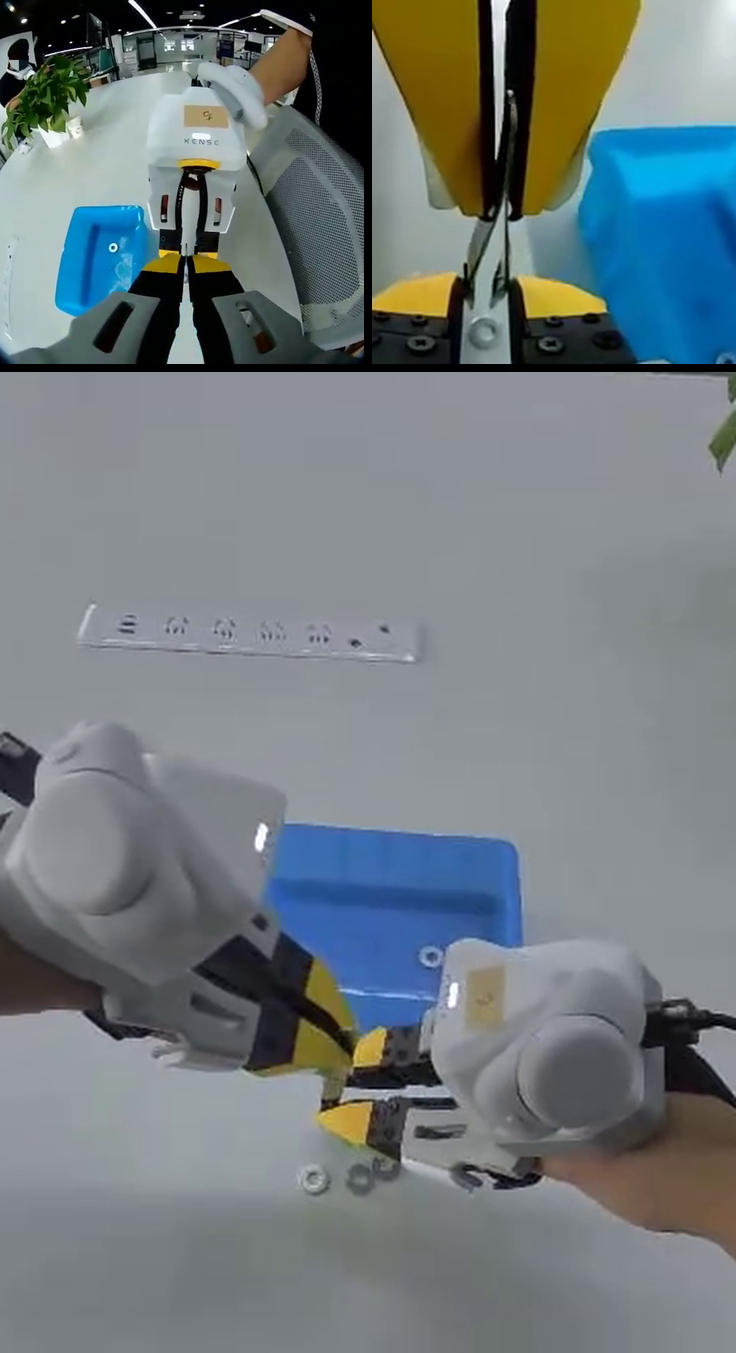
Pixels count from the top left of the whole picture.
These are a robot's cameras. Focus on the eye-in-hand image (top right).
(1) camera to the surface at x=604, y=177 distance pls
Solution: 16.3 centimetres
(2) how far away is the surface at x=617, y=167 from the camera in this shot
Solution: 15.5 centimetres
(3) The surface at x=552, y=227 — depth?
Solution: 19.6 centimetres
